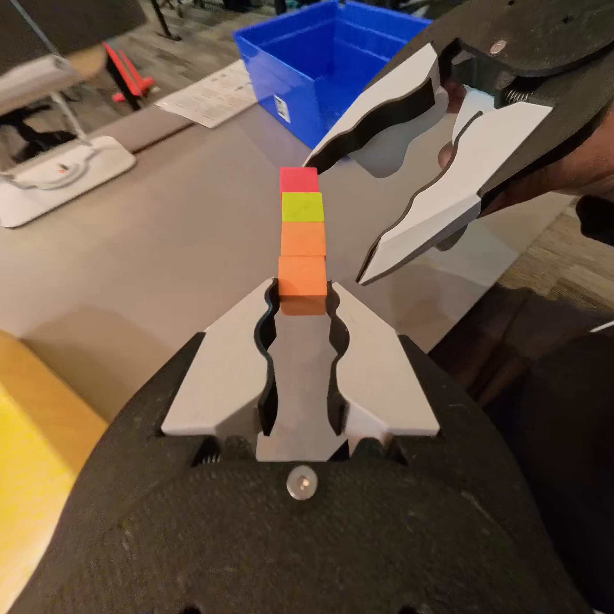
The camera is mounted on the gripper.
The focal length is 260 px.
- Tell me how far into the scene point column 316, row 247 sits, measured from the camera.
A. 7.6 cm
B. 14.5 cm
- B.
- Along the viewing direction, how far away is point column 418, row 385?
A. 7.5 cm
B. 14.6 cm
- A.
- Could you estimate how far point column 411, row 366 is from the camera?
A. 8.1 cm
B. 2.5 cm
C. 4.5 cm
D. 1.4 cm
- A.
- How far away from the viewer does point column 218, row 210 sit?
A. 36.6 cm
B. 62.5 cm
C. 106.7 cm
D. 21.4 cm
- A.
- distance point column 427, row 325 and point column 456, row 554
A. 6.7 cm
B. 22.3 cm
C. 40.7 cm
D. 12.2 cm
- B.
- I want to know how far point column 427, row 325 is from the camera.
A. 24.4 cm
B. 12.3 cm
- A.
